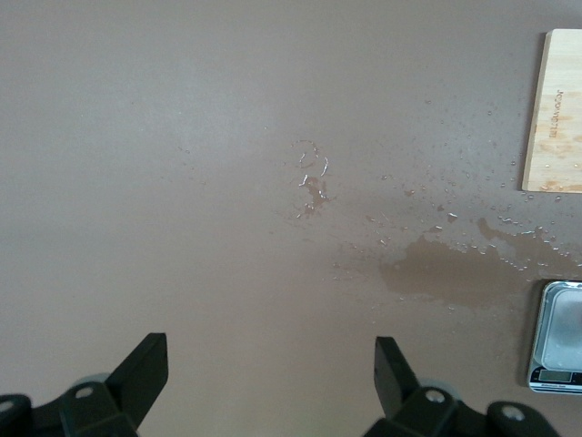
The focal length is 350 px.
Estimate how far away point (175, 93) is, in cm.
55.7
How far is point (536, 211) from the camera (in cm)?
57.5
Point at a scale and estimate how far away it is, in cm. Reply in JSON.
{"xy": [556, 355], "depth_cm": 57.9}
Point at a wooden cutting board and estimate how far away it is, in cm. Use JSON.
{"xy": [555, 147], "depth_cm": 54.4}
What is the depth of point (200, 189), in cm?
58.4
